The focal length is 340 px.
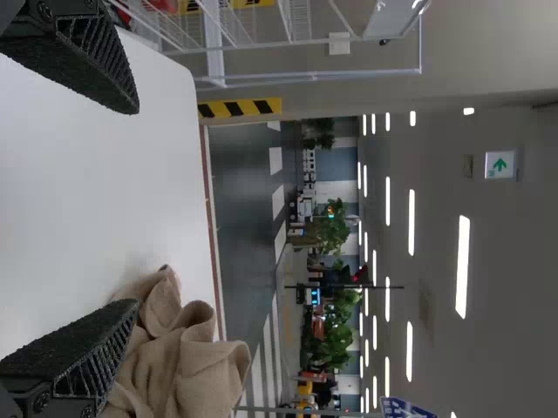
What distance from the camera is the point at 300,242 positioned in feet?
29.916

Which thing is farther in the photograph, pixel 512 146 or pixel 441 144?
pixel 441 144

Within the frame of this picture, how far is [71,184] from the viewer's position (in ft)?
1.092

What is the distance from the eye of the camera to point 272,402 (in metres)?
6.090

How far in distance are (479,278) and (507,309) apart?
62.2cm

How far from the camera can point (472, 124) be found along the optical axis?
12.475ft

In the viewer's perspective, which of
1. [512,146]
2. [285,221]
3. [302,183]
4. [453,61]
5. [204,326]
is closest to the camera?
[204,326]

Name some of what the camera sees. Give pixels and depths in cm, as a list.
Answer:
- green arrow (500, 164): 288.2 cm

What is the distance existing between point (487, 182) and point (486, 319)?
4.830ft

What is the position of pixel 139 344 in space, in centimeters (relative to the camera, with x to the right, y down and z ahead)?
(-17.6, 17.6, 43.0)

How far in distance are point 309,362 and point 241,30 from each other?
9953 mm

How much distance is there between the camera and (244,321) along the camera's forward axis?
4374mm

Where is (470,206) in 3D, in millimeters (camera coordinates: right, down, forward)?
(2231, 13, 3955)

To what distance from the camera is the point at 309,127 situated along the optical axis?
1103.9cm

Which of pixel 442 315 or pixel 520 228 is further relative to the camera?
pixel 442 315

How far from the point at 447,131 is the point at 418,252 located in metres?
2.539

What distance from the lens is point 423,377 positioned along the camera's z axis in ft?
20.042

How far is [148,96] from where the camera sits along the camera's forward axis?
0.487m
